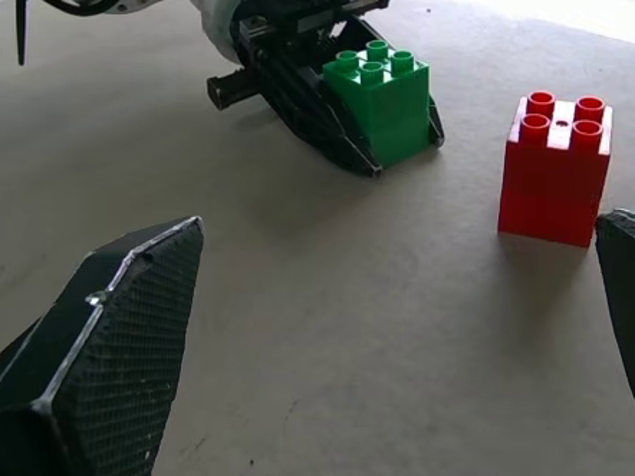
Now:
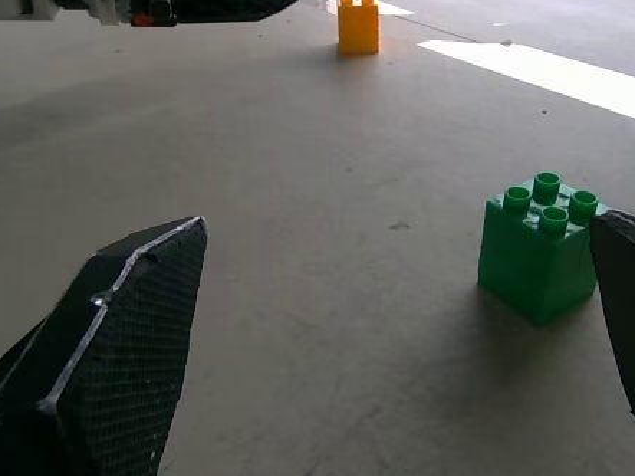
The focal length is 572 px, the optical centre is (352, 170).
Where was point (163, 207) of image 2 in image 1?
[72, 105]
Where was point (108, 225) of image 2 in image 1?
[22, 122]
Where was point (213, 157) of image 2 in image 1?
[120, 64]
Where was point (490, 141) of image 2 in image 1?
hidden
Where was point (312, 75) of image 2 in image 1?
out of view
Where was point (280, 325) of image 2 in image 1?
[165, 178]
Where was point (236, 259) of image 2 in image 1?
[132, 136]
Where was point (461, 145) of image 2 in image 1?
hidden
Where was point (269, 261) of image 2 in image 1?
[161, 135]
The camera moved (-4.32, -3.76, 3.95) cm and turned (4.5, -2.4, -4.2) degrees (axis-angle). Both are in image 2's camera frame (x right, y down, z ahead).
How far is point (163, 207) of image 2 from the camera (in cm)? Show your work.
Same point in image 1: (72, 105)
Lens distortion: small
With the camera's turn undone = (72, 105) rotated by (-4.5, 2.4, 4.2) degrees = (107, 132)
Parallax in y = 132 − 207 = -75 px
Pixels from centre = 132 − 170 = -38 px
Depth = (focal length × move down − pixels from centre × move ahead) ÷ parallax = (572 × (-3.76) − (-38) × 3.95) ÷ (-75) = (-2150.72 − (-150.1)) ÷ (-75) = -2000.62 ÷ (-75) = 26.7 cm
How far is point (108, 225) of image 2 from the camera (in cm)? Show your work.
Same point in image 1: (22, 122)
Lens distortion: small
With the camera's turn undone = (22, 122) rotated by (-4.5, 2.4, 4.2) degrees = (57, 145)
Parallax in y = 145 − 225 = -80 px
Pixels from centre = 145 − 170 = -25 px
Depth = (focal length × move down − pixels from centre × move ahead) ÷ parallax = (572 × (-3.76) − (-25) × 3.95) ÷ (-80) = (-2150.72 − (-98.75)) ÷ (-80) = -2051.97 ÷ (-80) = 25.6 cm
